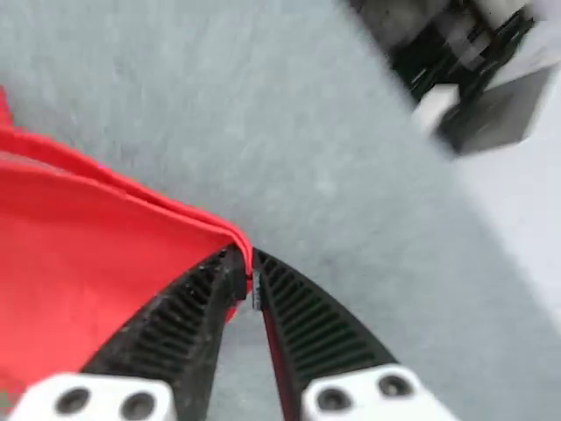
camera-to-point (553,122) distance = 81.7 cm.
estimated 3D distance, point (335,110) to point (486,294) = 20.3 cm.
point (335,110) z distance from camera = 29.9 cm.
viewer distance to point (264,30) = 28.6 cm.
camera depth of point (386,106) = 31.5 cm.
